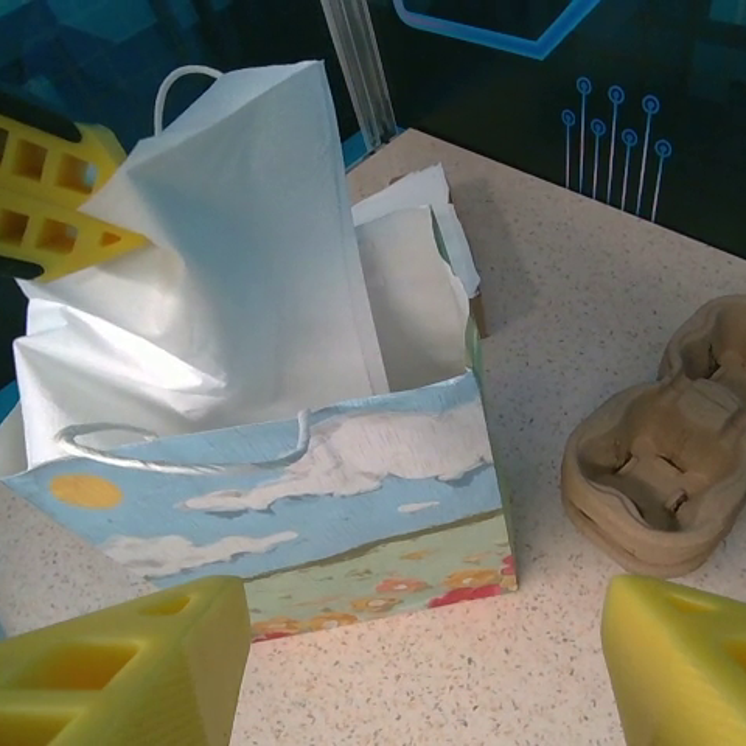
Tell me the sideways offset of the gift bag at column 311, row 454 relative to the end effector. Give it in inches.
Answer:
1.8 inches to the left
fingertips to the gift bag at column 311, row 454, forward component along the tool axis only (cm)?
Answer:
15.1 centimeters
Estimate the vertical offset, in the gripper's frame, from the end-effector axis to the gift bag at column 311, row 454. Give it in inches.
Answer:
2.8 inches down
